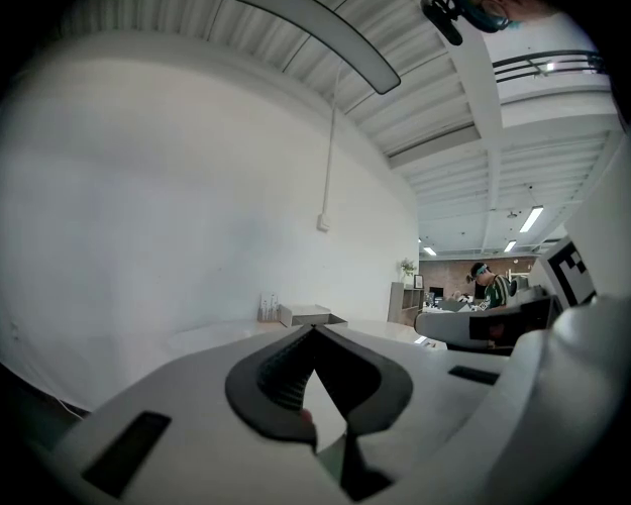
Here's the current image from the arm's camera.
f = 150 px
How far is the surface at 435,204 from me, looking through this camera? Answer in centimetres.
247.8 centimetres.
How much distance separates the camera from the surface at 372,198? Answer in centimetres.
132.5 centimetres.
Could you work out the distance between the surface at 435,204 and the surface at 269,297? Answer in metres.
3.334 metres.
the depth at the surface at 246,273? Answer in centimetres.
66.0 centimetres.
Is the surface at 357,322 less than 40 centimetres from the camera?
Nope.
